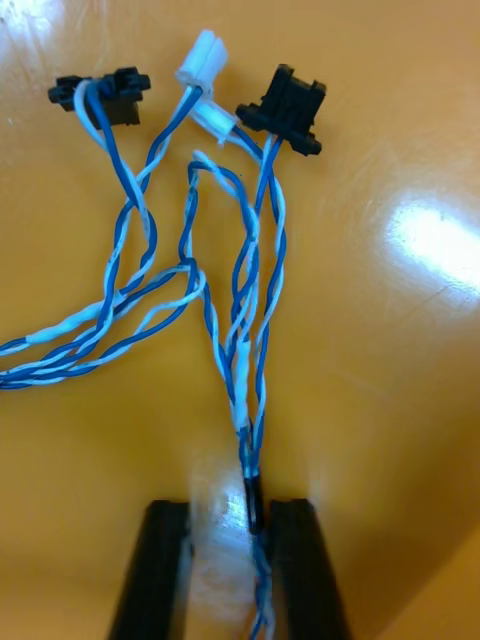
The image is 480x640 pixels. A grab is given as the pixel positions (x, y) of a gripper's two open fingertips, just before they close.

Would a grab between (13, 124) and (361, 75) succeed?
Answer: Yes

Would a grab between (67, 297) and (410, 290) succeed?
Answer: No

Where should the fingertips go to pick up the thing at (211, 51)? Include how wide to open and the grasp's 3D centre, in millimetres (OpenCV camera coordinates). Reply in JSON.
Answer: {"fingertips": [[14, 198], [402, 171]], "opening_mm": 71, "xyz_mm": [-4, -25, 72]}

